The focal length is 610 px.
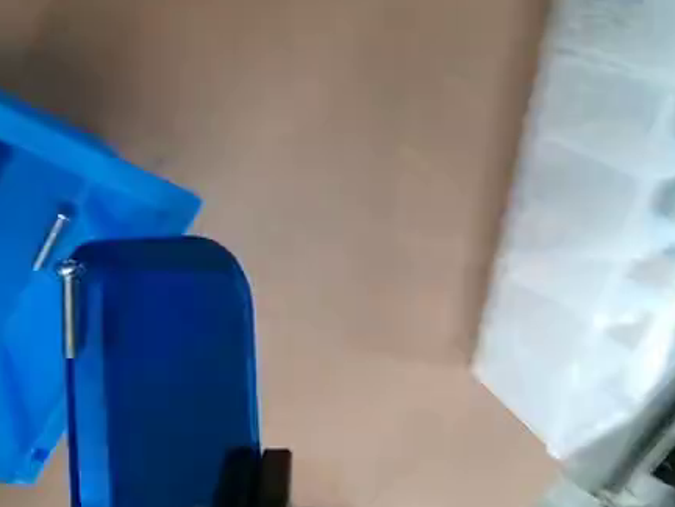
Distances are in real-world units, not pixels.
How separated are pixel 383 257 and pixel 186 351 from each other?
263mm

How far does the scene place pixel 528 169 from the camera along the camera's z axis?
1.417 ft

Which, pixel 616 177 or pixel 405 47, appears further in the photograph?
pixel 616 177

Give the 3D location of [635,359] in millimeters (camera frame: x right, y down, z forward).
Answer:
(236, 84, 496)

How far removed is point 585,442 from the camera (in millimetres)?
493

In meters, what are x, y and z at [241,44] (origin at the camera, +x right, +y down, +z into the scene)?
(-0.046, -0.099, 0.285)

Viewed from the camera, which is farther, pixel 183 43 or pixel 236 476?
pixel 183 43

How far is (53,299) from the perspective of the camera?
0.270 m

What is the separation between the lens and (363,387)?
46.7cm

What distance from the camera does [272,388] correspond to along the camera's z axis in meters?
0.411

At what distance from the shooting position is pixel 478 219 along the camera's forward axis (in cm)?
44.7

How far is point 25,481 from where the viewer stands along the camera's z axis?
0.785 feet

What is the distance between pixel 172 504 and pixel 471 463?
0.529 metres

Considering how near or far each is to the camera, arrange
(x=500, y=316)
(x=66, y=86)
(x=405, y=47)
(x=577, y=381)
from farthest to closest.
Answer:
1. (x=500, y=316)
2. (x=577, y=381)
3. (x=405, y=47)
4. (x=66, y=86)

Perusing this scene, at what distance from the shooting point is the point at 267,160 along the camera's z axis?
0.324m

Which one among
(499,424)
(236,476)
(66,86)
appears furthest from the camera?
(499,424)

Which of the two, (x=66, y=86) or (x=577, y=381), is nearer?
(x=66, y=86)

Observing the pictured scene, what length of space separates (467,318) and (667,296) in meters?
0.147

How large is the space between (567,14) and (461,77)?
75 millimetres

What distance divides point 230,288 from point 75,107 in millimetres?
148

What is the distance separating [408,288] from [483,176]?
0.094 m

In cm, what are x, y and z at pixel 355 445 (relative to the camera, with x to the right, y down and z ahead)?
(1.4, 15.9, 50.0)

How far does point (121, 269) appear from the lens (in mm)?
158
